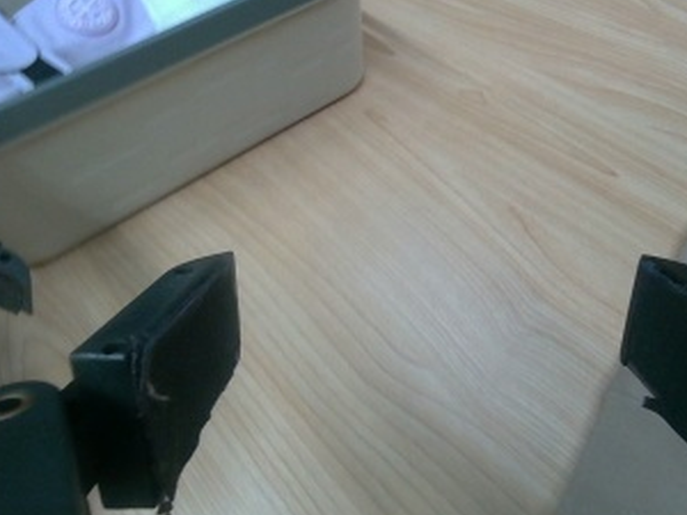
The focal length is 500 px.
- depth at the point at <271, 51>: 26.8cm
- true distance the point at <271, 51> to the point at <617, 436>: 24.2cm
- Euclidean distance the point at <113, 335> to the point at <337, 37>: 26.1cm
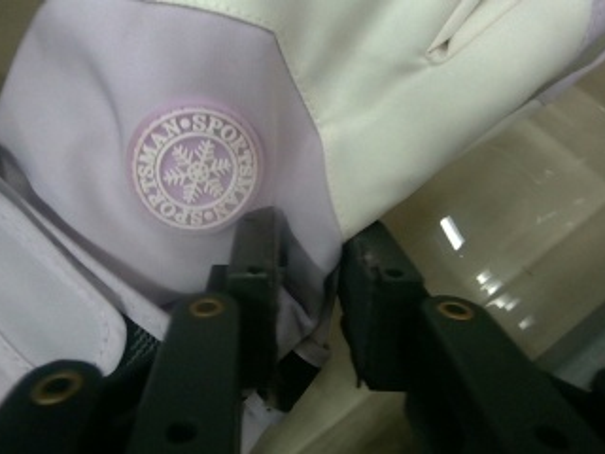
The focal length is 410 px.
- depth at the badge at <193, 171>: 8.5cm
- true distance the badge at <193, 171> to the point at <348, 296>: 4.2cm
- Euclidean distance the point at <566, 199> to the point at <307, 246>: 12.2cm
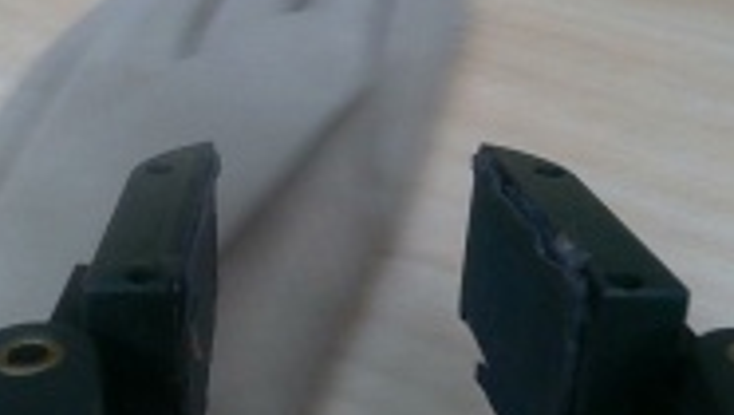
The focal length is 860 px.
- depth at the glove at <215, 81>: 16.3cm
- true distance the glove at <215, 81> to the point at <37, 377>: 10.4cm
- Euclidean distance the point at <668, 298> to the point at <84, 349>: 4.9cm
